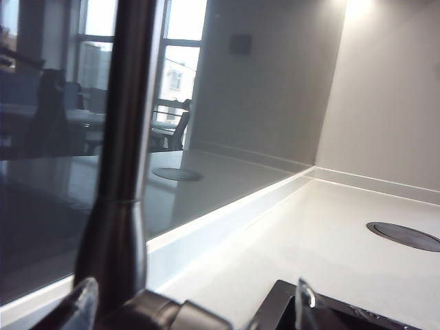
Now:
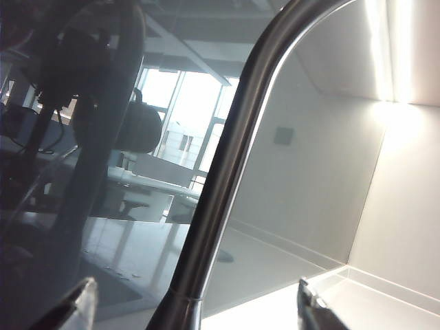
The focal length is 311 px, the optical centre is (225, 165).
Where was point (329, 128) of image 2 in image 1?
[282, 20]
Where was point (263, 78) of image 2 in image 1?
out of view
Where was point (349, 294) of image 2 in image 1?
[317, 191]
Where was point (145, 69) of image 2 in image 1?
out of view
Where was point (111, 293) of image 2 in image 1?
[50, 218]
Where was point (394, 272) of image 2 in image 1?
[358, 165]
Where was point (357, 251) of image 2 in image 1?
[322, 152]
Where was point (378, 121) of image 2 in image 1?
[335, 12]
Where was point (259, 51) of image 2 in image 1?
out of view
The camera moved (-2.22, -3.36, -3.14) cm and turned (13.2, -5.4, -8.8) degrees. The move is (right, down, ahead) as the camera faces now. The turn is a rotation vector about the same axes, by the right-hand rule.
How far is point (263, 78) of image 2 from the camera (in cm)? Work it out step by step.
In image 1: out of view, so can't triangulate
Depth ≈ 21.4 cm
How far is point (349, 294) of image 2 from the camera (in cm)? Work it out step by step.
In image 1: (317, 191)
Lens distortion: small
Without the rotation = (317, 191) rotated by (-13.2, 5.4, 8.8) degrees = (345, 286)
Parallax in y = 286 − 294 = -8 px, too small to triangulate
Depth ≈ 96.4 cm
